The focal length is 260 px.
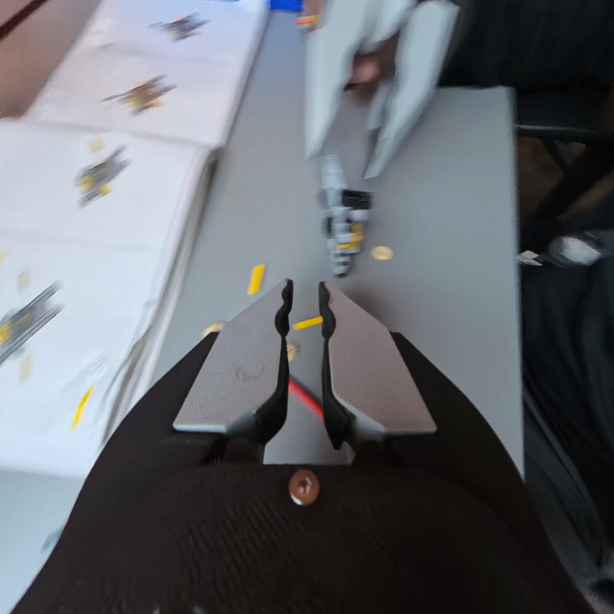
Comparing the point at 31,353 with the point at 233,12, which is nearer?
the point at 31,353

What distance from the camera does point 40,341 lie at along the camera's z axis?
6.95 inches

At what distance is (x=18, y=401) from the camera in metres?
0.164

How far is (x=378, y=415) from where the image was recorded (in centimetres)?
6.7

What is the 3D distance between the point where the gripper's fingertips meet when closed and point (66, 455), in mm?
177

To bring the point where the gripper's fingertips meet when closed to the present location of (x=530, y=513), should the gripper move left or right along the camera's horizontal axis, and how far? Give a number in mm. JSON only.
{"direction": "right", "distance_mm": 43}

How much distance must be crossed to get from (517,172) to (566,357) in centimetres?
136.9

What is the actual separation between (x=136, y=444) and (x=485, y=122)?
38.3 cm

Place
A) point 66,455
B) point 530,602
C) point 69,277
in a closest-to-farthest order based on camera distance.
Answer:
1. point 530,602
2. point 66,455
3. point 69,277

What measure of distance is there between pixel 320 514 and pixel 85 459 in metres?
0.179

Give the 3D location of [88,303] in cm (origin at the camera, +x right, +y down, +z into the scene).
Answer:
(-15.8, -0.2, 18.6)

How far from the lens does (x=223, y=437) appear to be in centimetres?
6.3

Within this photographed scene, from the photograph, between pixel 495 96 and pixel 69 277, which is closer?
pixel 69 277

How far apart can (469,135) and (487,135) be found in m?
0.019

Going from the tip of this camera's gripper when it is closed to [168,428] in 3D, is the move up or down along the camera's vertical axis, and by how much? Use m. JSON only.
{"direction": "down", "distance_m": 0.045}

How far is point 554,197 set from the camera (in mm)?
432

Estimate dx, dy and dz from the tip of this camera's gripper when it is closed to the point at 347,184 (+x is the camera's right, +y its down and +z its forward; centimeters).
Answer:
(3.8, -9.7, 8.5)

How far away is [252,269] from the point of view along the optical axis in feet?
0.670

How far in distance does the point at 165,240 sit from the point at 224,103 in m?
0.172

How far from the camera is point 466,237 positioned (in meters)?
0.221

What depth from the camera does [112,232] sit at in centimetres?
20.4

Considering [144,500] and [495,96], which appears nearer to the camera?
[144,500]

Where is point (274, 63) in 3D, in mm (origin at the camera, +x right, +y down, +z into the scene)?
(-38, -278, 295)

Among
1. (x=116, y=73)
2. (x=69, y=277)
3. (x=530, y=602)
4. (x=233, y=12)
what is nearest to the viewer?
(x=530, y=602)

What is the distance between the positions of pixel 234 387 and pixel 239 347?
0.017m

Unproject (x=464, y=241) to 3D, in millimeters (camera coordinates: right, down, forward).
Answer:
(134, -56, 219)

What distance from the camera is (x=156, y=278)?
0.190m
